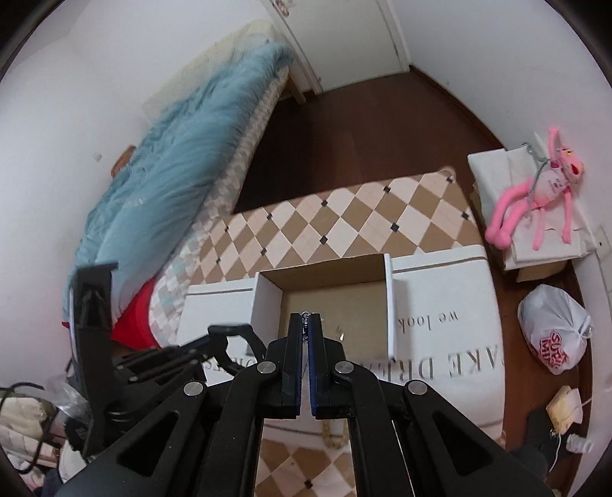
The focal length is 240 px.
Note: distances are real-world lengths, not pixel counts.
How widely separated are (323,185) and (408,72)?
1618 mm

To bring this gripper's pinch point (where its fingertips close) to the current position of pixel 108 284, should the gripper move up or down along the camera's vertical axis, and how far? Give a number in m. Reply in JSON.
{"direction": "up", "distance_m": 0.022}

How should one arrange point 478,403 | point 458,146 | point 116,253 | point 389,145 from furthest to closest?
point 389,145 > point 458,146 > point 116,253 > point 478,403

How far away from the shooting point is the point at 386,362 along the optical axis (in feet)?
0.87

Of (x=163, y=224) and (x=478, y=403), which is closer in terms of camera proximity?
(x=478, y=403)

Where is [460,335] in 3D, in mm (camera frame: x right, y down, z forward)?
(197, 94, 238)

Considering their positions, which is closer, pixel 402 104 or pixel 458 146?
pixel 458 146

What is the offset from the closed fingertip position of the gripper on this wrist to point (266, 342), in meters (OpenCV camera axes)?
(-0.054, 0.080, 0.188)

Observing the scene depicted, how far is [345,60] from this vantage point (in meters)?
1.49

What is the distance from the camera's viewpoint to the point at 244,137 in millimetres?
815

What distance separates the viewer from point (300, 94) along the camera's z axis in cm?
174.0

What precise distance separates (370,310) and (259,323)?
0.15 meters

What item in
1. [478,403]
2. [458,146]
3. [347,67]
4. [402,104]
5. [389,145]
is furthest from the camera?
[347,67]

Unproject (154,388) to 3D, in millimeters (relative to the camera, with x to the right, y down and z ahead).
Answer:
(-91, 78, 106)

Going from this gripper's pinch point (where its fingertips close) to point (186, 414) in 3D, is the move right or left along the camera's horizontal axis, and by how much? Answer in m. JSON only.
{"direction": "left", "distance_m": 0.036}

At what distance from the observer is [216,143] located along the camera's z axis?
62.6cm

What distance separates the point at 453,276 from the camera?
27.6cm

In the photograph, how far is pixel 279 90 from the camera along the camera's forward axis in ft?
3.84

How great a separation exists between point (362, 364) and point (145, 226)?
542 mm

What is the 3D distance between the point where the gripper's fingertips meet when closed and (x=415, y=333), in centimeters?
20.6

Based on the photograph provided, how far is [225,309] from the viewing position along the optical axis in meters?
0.42

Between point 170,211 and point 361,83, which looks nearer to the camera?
point 170,211

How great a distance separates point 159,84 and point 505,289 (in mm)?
2962

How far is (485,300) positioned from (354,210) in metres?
0.26

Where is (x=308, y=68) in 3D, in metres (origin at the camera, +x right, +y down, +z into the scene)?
(0.039, -1.710, 1.582)

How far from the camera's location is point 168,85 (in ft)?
5.00

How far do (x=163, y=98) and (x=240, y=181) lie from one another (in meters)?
2.02
